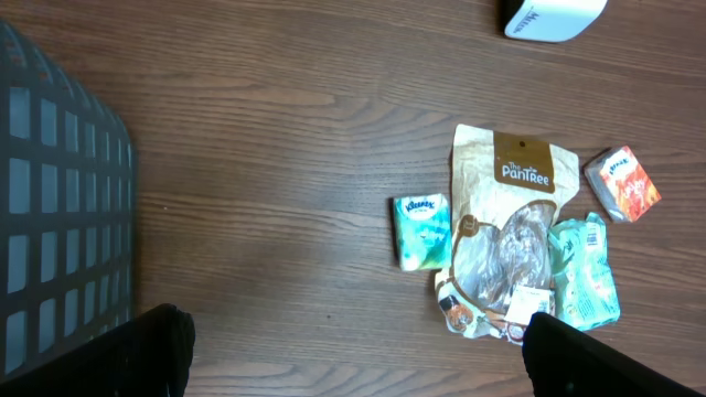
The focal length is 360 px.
Input: The grey basket at (x=67, y=156) is the destination. Which way should the small orange packet at (x=623, y=188) be pushed: left or right?
Output: left
Input: Is the teal packet at (x=587, y=297) out of reach for the gripper fingertips if they can only go 50 centimetres in a straight line? (yes/no)
Output: no
Input: To reach the teal packet at (x=587, y=297), which is stationary, would the grey basket at (x=67, y=156) move closer to the camera or farther from the camera?
Output: farther
Input: Toward the grey basket at (x=67, y=156), does the teal packet at (x=587, y=297) need to move up or down in the image?
Output: up
